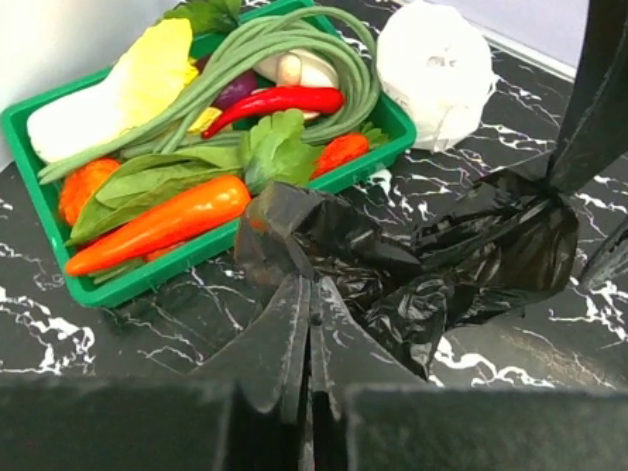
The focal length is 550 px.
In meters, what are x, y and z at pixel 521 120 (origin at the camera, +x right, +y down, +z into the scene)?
(0.252, -0.140, 0.660)

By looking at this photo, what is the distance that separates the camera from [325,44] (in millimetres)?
577

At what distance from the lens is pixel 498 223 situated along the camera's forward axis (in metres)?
0.252

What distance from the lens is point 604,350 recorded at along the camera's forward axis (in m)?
0.544

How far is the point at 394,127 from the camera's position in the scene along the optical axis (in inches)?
23.10

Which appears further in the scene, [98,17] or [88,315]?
[98,17]

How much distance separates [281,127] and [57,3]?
26.7 centimetres

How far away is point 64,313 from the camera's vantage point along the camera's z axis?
540 mm

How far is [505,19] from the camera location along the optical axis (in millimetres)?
754

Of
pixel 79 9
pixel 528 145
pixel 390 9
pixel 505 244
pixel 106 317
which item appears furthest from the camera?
pixel 390 9

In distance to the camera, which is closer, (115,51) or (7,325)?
(7,325)

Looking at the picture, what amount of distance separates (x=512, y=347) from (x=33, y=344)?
463 millimetres

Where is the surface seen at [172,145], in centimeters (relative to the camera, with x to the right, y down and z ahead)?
(-14.3, -9.1, 55.7)

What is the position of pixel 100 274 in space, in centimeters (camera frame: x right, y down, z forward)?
(-19.9, 3.6, 51.5)

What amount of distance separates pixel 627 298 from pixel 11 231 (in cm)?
64.5

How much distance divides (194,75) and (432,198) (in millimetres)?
288

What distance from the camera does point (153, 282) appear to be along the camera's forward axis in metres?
0.536

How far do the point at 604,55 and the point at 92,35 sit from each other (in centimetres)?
57.7

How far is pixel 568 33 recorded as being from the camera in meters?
0.721

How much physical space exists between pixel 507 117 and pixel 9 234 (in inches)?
22.78

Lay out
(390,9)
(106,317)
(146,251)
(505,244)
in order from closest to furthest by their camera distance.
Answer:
(505,244), (146,251), (106,317), (390,9)

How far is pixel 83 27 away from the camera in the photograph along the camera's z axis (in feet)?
1.979

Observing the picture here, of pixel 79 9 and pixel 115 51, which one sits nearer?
pixel 79 9
